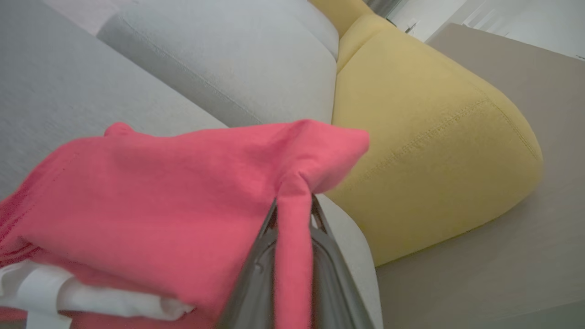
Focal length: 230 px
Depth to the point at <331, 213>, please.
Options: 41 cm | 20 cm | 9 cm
41 cm
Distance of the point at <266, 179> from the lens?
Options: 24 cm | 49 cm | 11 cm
11 cm
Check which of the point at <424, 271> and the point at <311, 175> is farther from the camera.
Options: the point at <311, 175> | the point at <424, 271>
the point at <424, 271>
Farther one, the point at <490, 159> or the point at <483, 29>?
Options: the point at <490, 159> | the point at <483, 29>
the point at <483, 29>
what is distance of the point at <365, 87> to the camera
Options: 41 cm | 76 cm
76 cm
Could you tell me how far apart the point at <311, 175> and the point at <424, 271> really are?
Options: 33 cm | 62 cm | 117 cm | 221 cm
62 cm
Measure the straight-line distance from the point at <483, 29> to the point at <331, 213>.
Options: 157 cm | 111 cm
157 cm
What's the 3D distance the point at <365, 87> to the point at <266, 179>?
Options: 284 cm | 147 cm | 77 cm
77 cm
